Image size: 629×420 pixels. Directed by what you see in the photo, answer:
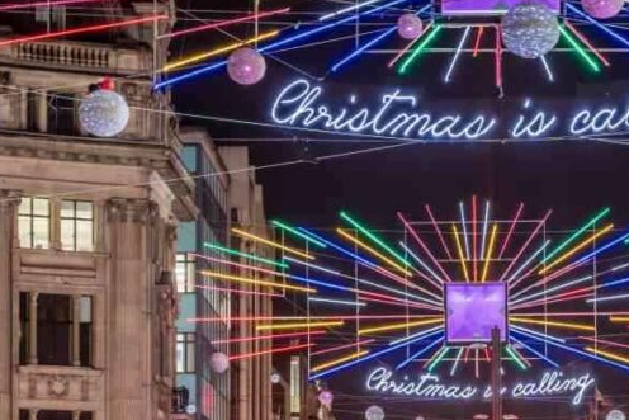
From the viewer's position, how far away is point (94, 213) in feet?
244

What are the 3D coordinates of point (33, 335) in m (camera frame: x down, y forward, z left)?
(3.80, 72.95, 8.48)

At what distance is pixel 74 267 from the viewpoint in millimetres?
73901

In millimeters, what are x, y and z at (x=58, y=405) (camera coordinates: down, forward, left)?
(5928, 73179, 7749)

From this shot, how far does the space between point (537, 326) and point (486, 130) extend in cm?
4032

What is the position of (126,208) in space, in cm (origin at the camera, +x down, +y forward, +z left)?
(-4, 7439, 580)

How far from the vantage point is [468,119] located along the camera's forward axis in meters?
33.7

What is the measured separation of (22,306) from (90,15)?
9.77 m

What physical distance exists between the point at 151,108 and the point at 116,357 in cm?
773

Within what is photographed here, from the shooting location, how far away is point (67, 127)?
7365 cm

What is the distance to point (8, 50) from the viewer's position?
236 ft

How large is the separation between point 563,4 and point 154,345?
4962cm

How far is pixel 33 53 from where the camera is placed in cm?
7287

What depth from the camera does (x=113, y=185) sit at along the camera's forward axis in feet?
243

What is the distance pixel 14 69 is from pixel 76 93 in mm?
2263

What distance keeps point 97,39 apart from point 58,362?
10.1m

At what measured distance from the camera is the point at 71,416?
73.5 metres

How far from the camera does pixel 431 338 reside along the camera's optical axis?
51354 millimetres
